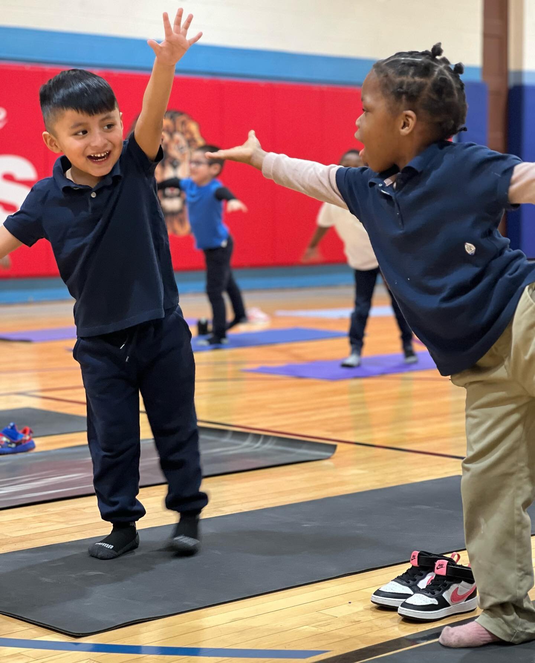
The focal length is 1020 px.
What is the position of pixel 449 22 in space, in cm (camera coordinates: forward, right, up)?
(1260, 224, 382)

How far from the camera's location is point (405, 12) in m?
12.2

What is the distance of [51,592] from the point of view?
224cm

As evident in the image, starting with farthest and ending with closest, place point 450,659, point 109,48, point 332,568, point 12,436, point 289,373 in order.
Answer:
point 109,48, point 289,373, point 12,436, point 332,568, point 450,659

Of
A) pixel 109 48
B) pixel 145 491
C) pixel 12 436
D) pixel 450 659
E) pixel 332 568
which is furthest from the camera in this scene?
pixel 109 48

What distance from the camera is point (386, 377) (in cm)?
573

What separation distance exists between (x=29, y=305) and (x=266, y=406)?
5.51m

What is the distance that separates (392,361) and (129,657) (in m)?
4.65

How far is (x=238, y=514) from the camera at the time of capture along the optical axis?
2.91m

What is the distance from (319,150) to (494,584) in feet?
33.1

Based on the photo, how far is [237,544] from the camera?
8.48 feet

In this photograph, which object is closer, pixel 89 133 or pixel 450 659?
pixel 450 659

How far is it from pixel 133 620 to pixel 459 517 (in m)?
1.10

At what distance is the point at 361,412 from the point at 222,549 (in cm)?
216

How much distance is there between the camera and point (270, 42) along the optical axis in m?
11.3

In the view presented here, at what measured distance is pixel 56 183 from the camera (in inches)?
99.6

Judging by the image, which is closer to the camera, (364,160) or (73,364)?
(364,160)

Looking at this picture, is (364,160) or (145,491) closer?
(364,160)

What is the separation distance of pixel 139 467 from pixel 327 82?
8957 mm

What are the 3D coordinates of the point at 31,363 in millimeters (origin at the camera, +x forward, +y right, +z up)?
(6379, -1474, -199)

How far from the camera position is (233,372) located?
6008 millimetres

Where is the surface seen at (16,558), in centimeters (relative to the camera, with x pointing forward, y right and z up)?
(251, -62, -56)

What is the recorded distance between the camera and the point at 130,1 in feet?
33.9
